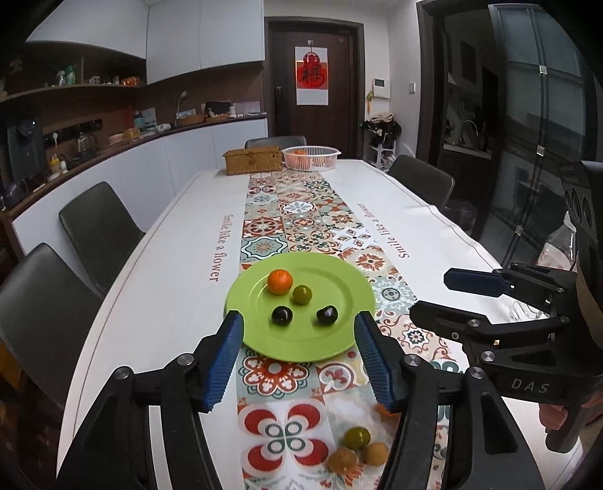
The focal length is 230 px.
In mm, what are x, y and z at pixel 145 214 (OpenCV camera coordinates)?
(-978, -264, 1229)

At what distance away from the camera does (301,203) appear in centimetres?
65.3

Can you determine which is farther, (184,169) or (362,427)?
(184,169)

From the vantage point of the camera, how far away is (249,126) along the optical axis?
64.26 inches

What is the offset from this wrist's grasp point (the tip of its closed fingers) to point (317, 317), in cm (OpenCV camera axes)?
(2.6, 4.8, 17.3)

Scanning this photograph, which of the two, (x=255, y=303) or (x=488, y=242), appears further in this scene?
(x=488, y=242)

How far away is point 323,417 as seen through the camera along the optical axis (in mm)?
206

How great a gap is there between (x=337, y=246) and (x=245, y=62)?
1.76 m

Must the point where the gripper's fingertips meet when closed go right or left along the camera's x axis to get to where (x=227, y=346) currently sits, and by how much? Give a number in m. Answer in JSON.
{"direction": "left", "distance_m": 0.032}

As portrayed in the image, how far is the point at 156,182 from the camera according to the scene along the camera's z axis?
1385 mm

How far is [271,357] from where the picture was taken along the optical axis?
252mm

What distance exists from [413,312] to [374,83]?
8.041 ft

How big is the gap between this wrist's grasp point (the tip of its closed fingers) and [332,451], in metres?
0.17

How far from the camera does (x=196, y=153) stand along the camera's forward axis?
165.9 cm

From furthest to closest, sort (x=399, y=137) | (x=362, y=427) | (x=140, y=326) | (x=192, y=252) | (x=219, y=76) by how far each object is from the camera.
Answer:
(x=399, y=137), (x=219, y=76), (x=192, y=252), (x=140, y=326), (x=362, y=427)

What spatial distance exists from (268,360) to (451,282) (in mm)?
225

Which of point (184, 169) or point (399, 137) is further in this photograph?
point (399, 137)

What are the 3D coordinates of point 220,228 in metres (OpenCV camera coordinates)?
(-0.195, -0.068, 0.554)

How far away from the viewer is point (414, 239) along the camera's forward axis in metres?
0.49

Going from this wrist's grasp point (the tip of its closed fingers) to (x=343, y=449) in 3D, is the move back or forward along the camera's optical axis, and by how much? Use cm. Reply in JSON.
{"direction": "forward", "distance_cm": 3.1}

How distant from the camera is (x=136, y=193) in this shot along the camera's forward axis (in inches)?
44.38

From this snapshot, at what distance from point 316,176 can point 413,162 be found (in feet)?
1.31

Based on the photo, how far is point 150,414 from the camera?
19.0 centimetres

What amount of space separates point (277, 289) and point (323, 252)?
0.15 m

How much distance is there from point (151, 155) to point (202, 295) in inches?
59.21

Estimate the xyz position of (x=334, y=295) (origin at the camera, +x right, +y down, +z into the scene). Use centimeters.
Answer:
(5.5, 6.2, 35.4)

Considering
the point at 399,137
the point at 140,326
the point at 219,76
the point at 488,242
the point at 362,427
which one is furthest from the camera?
the point at 399,137
